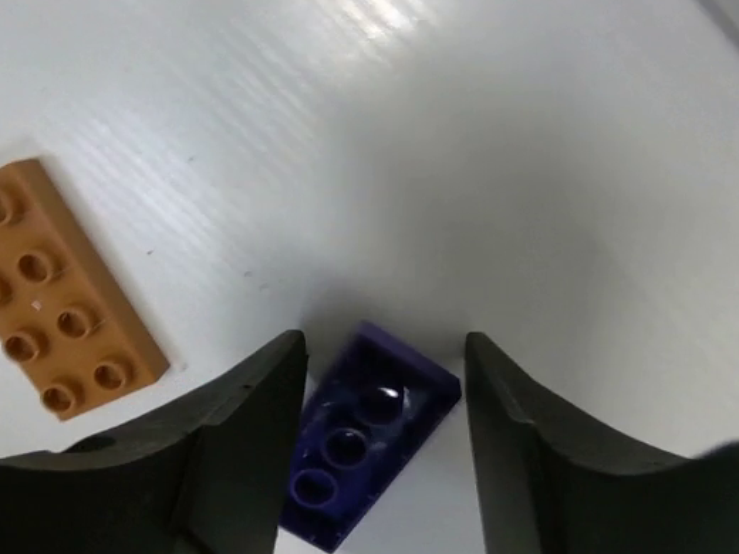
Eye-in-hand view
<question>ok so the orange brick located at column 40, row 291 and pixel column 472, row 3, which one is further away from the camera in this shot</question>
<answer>The orange brick located at column 40, row 291</answer>
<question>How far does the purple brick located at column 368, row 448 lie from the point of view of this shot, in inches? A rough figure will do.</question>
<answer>Approx. 6 inches</answer>
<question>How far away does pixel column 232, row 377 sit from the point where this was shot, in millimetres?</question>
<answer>Approx. 110 millimetres</answer>
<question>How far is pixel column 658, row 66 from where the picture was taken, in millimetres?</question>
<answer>Approx. 121 millimetres</answer>
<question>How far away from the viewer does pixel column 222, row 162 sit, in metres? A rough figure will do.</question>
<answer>Approx. 0.14 metres</answer>
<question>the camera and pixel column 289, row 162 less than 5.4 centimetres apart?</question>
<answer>No</answer>
